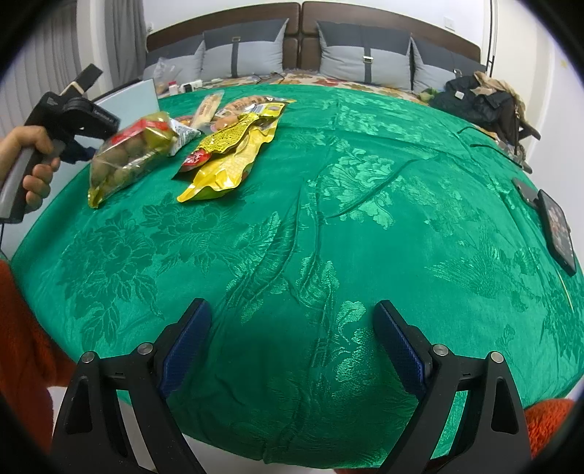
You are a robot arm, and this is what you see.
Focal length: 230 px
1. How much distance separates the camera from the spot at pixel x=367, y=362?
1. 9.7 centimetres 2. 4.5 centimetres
1
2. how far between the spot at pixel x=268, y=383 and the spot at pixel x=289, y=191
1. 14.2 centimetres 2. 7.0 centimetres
1
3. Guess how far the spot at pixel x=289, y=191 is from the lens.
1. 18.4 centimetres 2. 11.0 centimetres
1
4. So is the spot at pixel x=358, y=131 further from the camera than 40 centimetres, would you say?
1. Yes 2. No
2
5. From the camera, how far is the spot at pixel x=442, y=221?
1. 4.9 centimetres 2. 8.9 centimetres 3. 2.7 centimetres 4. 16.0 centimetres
4
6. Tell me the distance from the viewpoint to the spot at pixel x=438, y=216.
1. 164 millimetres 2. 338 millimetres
1
